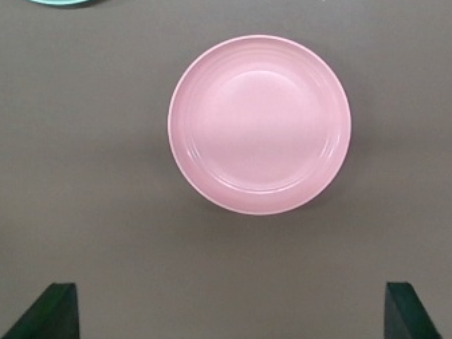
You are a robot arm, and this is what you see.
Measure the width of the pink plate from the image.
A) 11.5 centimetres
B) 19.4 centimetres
B) 19.4 centimetres
